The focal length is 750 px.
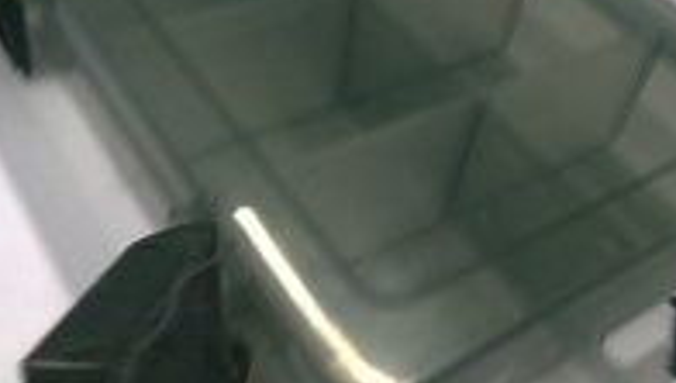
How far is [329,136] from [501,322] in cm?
10.3

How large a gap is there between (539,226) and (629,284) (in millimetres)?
20

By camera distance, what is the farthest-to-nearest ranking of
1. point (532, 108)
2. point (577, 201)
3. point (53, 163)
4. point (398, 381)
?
1. point (53, 163)
2. point (532, 108)
3. point (577, 201)
4. point (398, 381)

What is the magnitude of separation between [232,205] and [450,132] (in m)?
0.06

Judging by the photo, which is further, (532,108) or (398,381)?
(532,108)

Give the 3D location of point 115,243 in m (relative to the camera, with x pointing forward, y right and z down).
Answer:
(0.177, -0.051, 0.012)

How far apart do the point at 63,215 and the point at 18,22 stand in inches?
2.02

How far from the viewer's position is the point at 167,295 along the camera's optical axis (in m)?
0.08

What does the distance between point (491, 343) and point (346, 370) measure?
0.075 feet

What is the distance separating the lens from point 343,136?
209 mm

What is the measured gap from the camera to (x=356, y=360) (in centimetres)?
11.0

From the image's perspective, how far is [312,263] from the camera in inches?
4.78

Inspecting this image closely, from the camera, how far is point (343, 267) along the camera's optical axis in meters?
0.12

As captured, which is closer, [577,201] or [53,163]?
[577,201]

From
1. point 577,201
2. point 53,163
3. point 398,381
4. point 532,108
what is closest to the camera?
point 398,381

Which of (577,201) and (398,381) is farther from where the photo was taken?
(577,201)

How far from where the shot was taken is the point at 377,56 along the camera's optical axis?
0.19 meters

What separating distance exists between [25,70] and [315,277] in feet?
0.42

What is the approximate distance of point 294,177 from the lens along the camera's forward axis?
0.444ft

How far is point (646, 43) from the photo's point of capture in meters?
0.19

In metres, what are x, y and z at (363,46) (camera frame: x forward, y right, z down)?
(0.196, 0.007, -0.037)

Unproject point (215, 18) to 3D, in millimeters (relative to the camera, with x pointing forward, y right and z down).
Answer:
(169, -27, -38)

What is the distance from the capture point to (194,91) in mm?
147
